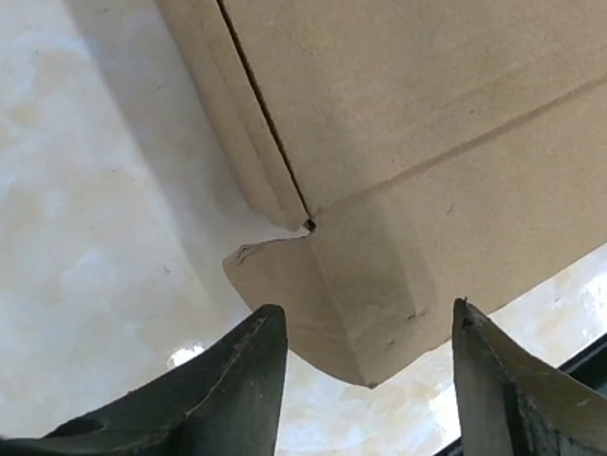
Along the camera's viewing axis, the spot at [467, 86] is 15.0 centimetres out.
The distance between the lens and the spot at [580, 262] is 23.7 centimetres.
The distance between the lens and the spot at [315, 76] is 13.7 centimetres.
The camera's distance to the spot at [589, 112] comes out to 16.4 centimetres.
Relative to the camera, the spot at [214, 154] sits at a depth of 18.4 centimetres.
